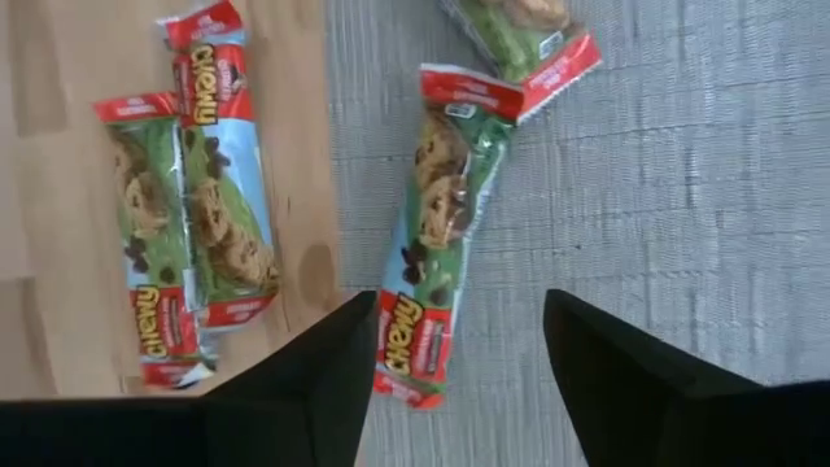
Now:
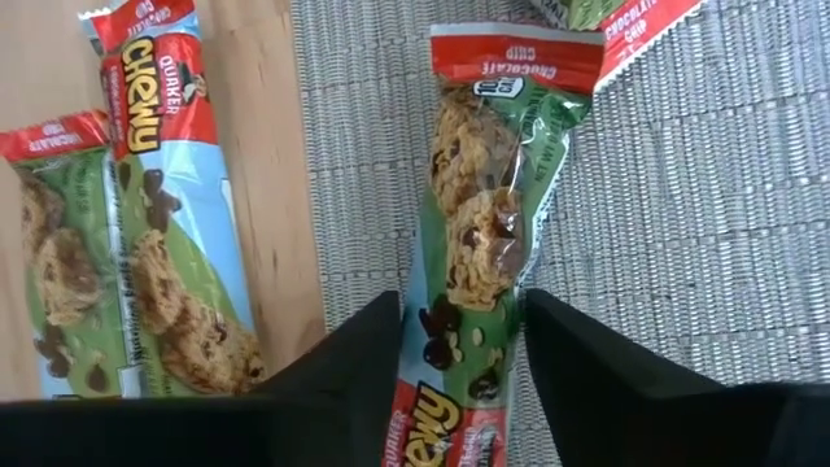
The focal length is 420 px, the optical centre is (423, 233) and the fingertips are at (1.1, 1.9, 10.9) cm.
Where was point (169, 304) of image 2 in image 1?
[219, 227]
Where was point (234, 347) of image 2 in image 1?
[261, 258]
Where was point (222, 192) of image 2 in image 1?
[254, 155]
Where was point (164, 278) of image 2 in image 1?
[216, 210]
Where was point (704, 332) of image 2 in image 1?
[583, 276]
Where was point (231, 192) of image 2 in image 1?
[260, 155]
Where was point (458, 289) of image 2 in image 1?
[426, 235]
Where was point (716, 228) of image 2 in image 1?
[595, 211]
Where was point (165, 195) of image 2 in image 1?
[220, 155]
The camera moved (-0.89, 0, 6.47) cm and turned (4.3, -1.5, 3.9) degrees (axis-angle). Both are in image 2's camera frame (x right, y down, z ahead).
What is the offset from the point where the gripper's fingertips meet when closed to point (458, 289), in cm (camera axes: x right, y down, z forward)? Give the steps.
Same point in image 1: (426, 235)
Lens distortion: small
Without the rotation = (426, 235) rotated by (-4.3, 1.5, -3.9) degrees = (438, 266)
Shift in y = 266 − 289 = -23 px
Pixels from centre = 266 − 233 = 33 px
Depth = (focal length × move down − pixels from centre × move ahead) ÷ shift = (420 × 0 − 33 × 6.47) ÷ (-23) = (0 − 213.51) ÷ (-23) = -213.51 ÷ (-23) = 9.3 cm
Right of the camera = (x − centre x) × depth ÷ focal length = (458 − 423) × 9.3 ÷ 420 = 0.8 cm
Down from the camera = (y − centre y) × depth ÷ focal length = (289 − 233) × 9.3 ÷ 420 = 1.2 cm
From the fingertips = (right, down, depth) − fingertips = (0.8, 1.2, 9.3) − (1.1, 1.9, 10.9) = (-0.3, -0.7, -1.6) cm
Would the fingertips close on that exact spot? maybe
